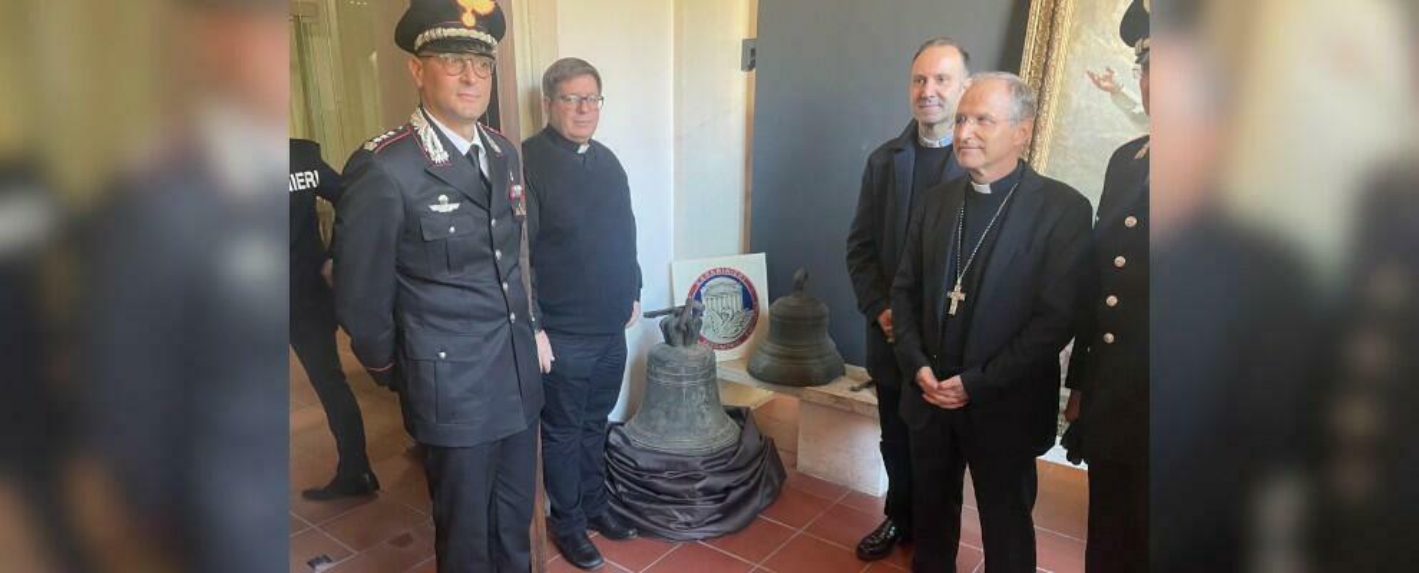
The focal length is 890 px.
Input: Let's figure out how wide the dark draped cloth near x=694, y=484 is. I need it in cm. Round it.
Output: My estimate is 65 centimetres.
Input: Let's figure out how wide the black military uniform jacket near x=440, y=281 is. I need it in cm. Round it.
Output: My estimate is 46 centimetres.
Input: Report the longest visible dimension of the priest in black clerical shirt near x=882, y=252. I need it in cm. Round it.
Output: It's about 169 centimetres long.
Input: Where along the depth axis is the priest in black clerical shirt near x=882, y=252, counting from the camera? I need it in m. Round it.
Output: I'd estimate 2.95 metres.
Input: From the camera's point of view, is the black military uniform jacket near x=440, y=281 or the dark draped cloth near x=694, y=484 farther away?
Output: My answer is the dark draped cloth.
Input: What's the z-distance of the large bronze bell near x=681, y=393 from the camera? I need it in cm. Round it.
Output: Roughly 330 centimetres from the viewpoint.
